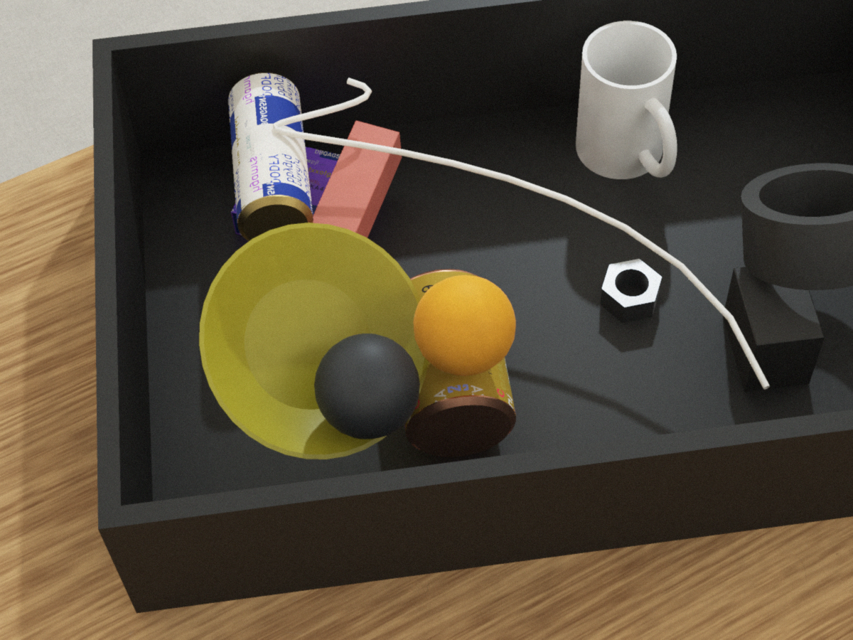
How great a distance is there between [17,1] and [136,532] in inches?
68.46

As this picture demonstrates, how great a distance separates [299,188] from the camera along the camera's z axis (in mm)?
1068

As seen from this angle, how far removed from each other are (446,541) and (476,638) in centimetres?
6.7

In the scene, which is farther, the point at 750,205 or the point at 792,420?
the point at 750,205

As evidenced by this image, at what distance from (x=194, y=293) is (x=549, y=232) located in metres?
0.27

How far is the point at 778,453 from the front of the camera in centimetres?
92.7

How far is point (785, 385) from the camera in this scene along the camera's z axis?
1.07 m

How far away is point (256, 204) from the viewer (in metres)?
1.05

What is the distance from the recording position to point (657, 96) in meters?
1.11

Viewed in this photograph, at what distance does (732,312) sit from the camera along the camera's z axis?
107.3 cm

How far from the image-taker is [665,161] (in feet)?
3.66

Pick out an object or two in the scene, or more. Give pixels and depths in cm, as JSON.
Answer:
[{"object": "nut", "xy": [631, 277], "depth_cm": 111.4}, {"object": "can", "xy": [267, 156], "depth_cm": 107.6}]

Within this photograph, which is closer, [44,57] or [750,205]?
[750,205]

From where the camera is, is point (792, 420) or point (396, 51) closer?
point (792, 420)

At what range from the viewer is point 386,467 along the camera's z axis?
1042 mm

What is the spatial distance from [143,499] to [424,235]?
302mm

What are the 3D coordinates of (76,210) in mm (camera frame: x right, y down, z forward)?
(-270, -84, 1181)

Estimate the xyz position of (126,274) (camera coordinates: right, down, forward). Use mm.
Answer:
(-205, -31, 1046)
